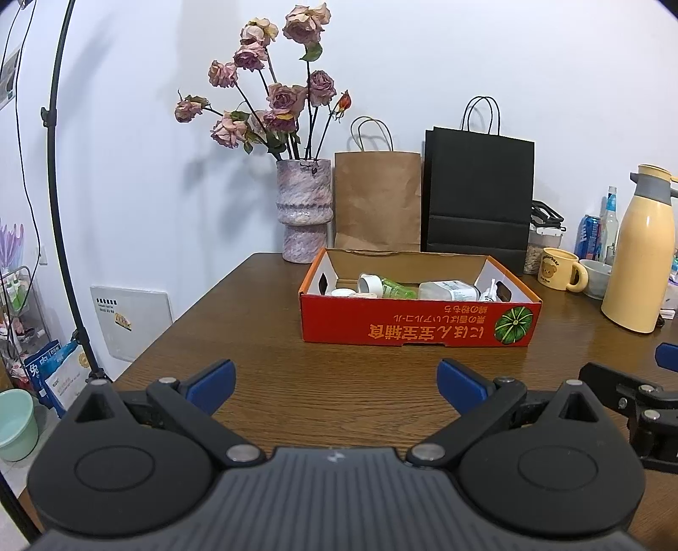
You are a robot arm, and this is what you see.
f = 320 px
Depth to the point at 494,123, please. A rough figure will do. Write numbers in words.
sixty-six centimetres

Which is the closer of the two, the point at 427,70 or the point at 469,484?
the point at 469,484

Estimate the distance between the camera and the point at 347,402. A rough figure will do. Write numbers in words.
thirty-one centimetres

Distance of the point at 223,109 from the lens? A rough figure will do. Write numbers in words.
seventy-two centimetres

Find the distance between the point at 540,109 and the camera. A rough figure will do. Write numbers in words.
sixty-two centimetres

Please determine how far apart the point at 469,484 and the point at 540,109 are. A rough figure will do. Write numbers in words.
ninety-two centimetres

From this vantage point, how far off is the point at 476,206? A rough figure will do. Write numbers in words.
sixty-four centimetres

